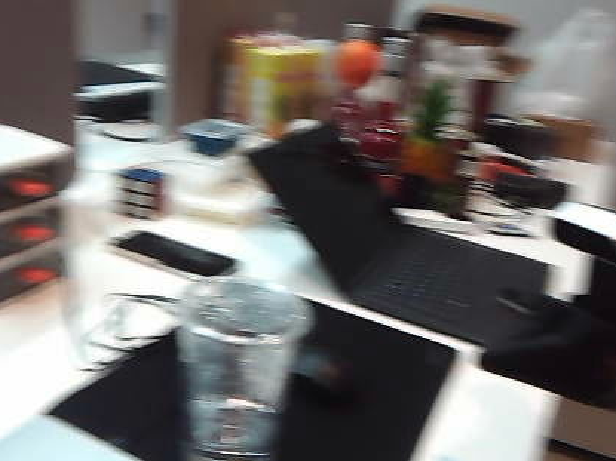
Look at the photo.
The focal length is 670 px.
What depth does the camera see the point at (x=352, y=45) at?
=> ~1128 mm
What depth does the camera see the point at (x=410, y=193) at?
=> ~1152 mm
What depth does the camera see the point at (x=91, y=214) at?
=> ~966 mm
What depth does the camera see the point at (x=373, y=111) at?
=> ~1106 mm
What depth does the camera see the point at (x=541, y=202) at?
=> ~1327 mm
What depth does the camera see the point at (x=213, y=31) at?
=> ~1187 mm
